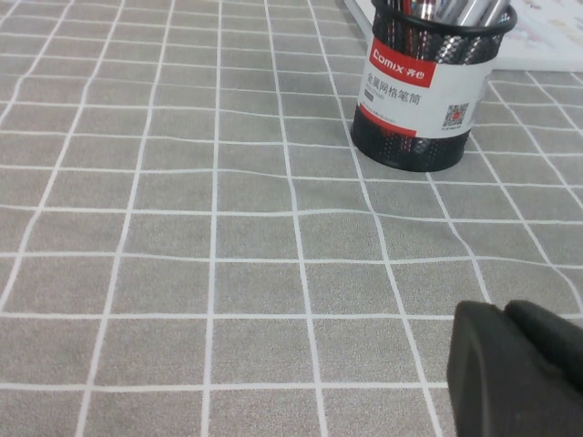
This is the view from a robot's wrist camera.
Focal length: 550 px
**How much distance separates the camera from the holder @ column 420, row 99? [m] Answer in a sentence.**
In camera coordinates, the holder @ column 420, row 99 has a depth of 0.330 meters.

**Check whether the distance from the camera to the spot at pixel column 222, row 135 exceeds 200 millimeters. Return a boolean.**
True

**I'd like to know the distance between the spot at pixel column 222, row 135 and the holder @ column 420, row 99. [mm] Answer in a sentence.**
Going straight from the spot at pixel column 222, row 135 to the holder @ column 420, row 99 covers 137 millimeters.

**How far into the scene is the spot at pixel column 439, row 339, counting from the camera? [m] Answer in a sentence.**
In camera coordinates, the spot at pixel column 439, row 339 has a depth of 0.252 meters.

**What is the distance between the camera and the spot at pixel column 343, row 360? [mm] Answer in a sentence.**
From the viewpoint of this photo, the spot at pixel column 343, row 360 is 243 millimeters away.

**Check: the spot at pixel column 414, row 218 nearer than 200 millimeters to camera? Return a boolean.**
False

